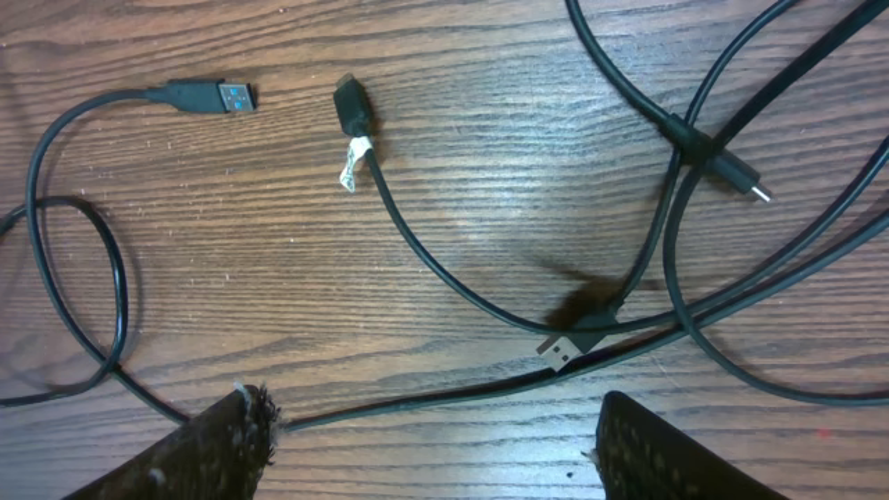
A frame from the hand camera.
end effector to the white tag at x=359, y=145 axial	10.1 cm
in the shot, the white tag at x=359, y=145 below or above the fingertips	above
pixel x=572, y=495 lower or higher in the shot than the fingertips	lower
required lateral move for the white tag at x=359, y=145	left
